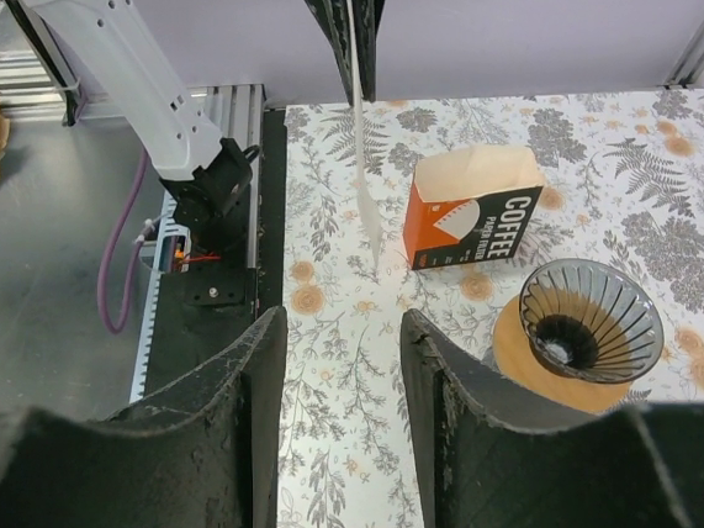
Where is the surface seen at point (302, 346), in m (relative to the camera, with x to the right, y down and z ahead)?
(-0.055, 0.092, 0.541)

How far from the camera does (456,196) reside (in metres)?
0.499

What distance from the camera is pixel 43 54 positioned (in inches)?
26.85

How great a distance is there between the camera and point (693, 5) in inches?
29.01

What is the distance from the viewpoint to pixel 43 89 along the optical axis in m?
0.775

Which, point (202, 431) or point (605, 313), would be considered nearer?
point (202, 431)

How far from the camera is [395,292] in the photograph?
0.577m

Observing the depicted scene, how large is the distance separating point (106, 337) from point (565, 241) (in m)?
0.567

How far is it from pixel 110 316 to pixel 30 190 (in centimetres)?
25.9

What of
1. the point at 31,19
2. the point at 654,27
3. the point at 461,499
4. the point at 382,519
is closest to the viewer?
the point at 461,499

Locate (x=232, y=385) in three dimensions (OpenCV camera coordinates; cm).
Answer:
(-2.2, 2.2, 8.9)

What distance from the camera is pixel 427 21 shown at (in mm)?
725

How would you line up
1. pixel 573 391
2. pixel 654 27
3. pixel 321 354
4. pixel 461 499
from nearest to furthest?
pixel 461 499, pixel 573 391, pixel 321 354, pixel 654 27

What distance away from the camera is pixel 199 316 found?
555 millimetres

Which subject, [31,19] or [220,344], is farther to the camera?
[31,19]

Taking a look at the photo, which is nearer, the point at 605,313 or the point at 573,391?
the point at 573,391

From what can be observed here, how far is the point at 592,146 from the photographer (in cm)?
71.2

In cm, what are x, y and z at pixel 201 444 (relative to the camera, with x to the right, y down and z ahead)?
(-1.9, 2.3, 6.1)

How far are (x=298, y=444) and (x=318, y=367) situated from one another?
8.4cm

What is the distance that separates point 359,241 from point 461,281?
138 millimetres

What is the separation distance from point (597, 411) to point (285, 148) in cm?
52.9

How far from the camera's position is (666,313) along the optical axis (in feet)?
1.835

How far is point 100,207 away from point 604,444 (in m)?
0.714
